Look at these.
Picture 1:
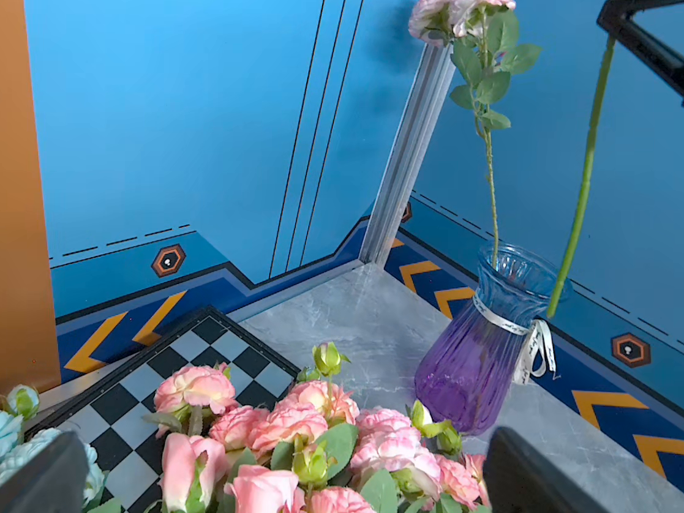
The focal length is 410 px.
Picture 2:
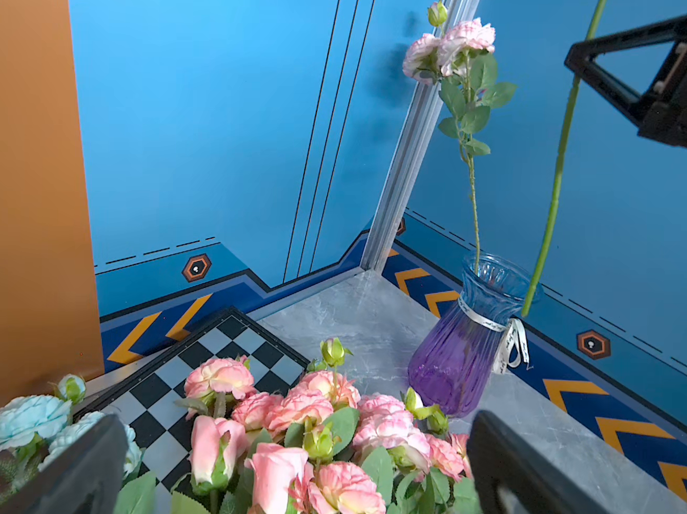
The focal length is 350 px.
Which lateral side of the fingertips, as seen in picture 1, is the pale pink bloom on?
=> Left.
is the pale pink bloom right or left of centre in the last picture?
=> Left.
